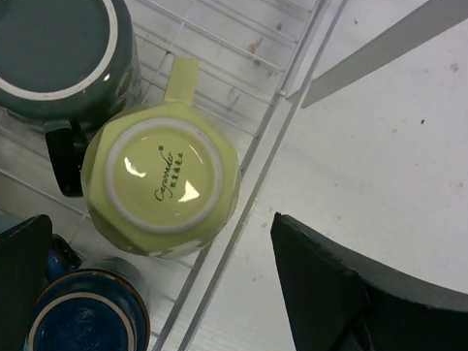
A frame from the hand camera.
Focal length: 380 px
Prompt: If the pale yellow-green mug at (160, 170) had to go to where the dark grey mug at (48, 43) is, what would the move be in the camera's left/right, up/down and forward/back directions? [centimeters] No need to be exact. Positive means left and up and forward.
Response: [+5, +6, +2]

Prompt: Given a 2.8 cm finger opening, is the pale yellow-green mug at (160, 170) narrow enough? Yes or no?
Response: no

